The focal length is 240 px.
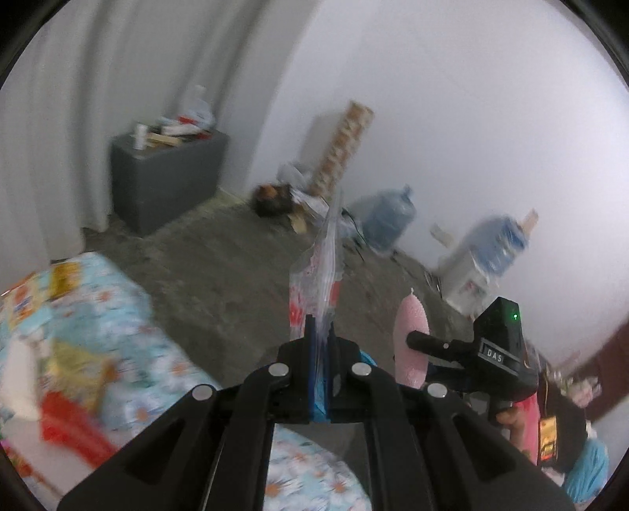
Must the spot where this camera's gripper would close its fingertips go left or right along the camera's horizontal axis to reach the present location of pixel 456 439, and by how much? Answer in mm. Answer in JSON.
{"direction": "right", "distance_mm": 38}

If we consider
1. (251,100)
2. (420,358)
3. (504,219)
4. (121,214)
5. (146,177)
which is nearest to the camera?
(420,358)

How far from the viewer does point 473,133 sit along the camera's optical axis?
3.612ft

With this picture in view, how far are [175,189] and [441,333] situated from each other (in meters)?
1.634

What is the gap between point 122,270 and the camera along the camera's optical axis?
2.556ft

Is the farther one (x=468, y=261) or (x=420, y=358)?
(x=468, y=261)

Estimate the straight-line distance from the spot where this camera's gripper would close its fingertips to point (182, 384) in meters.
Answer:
0.227

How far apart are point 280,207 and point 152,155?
776mm

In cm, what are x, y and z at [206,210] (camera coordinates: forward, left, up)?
(123.5, 60.3, 29.8)

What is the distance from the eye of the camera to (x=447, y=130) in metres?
1.178

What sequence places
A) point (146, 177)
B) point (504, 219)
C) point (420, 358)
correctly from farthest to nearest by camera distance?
point (504, 219) > point (146, 177) > point (420, 358)

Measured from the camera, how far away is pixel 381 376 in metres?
0.074

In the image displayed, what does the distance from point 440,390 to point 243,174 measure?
1.456 meters

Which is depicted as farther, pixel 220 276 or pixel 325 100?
pixel 325 100

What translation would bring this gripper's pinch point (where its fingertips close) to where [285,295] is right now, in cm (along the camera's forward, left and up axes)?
(91.9, 12.3, -10.4)

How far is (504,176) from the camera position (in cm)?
112.7

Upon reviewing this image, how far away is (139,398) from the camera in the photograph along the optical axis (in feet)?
0.648

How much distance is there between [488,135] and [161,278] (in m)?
1.933

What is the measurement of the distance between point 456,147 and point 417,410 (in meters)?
1.630

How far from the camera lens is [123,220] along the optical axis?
929 mm

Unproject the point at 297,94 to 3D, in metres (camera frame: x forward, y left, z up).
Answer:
(1.156, 0.097, 0.981)

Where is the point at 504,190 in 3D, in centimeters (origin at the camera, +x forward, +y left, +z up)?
(116.8, -125.4, 47.9)

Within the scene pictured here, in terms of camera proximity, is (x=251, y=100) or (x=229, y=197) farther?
(x=229, y=197)

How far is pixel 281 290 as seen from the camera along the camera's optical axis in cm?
106.0

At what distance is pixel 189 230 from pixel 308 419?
1.216 meters

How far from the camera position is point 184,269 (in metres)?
0.930

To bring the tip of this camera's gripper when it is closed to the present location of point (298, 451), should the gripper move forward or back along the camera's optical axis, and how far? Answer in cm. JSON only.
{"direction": "forward", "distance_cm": 13.3}
